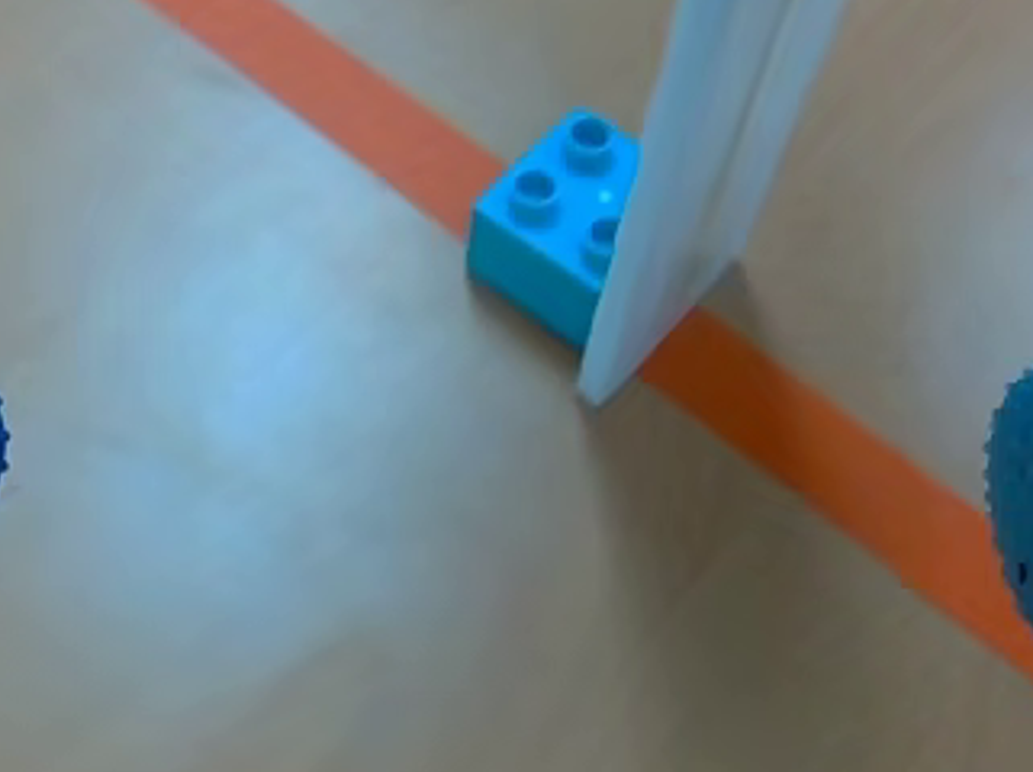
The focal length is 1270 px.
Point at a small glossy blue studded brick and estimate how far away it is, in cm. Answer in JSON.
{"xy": [555, 220], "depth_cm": 21.4}
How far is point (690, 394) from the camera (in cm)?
21.6
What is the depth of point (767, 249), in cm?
23.0
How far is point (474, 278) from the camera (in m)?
0.225
